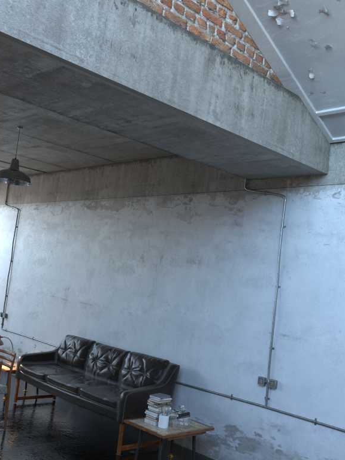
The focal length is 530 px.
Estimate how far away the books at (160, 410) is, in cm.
607.8
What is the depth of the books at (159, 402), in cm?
607.6
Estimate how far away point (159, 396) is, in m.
6.082
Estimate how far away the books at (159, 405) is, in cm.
607.9
